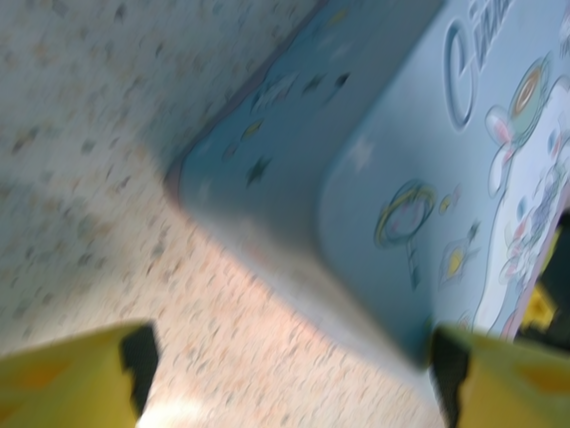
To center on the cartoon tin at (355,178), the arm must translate right.
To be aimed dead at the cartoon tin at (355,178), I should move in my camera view up.
